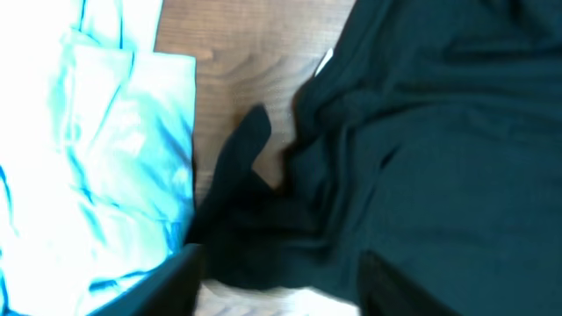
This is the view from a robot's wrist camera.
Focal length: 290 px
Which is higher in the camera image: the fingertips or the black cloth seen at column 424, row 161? the black cloth seen at column 424, row 161
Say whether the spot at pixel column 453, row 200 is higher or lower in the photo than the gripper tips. higher
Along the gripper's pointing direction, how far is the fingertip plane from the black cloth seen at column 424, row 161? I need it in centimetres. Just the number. 18.7
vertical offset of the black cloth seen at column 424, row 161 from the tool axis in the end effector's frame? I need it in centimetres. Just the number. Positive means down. 5.7
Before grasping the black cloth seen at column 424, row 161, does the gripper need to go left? no
